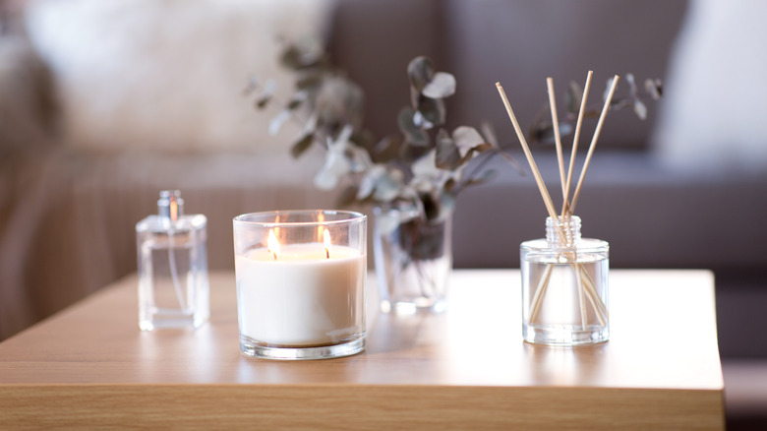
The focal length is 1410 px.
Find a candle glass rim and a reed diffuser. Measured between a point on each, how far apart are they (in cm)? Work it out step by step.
Candle glass rim: pixel (299, 223), depth ≈ 100.9 cm
Reed diffuser: pixel (564, 250), depth ≈ 102.8 cm
Offset in the image plane ≈ 19.3 cm
Depth offset = 102.8 - 100.9 = 1.9 cm
Straight-line distance = √(offset in the image plane² + depth offset²) = √(19.3² + 1.9²) = 19.4 cm
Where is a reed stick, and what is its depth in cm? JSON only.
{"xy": [566, 183], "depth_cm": 105.9}
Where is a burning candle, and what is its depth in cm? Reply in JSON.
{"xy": [301, 283], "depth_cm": 99.7}
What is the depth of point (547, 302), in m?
1.032
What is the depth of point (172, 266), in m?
1.190
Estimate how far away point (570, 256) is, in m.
1.030
